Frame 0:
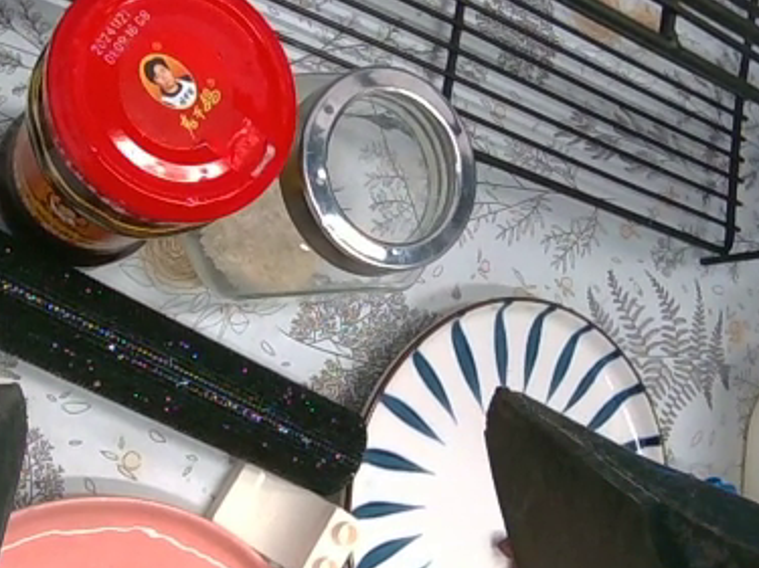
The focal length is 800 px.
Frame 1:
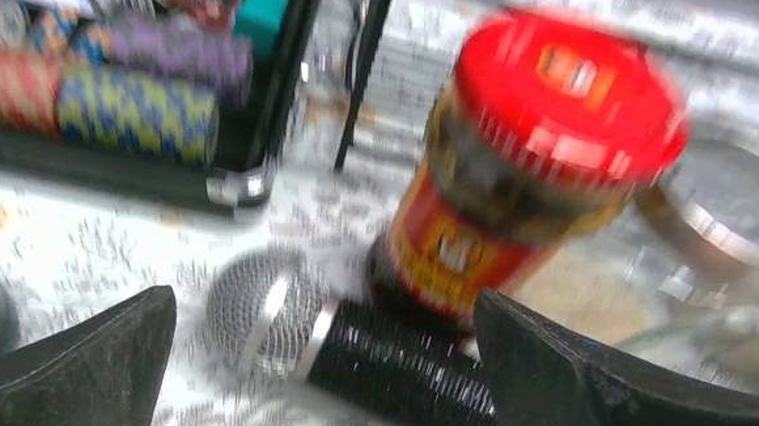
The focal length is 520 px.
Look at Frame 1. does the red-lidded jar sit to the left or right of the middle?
Right
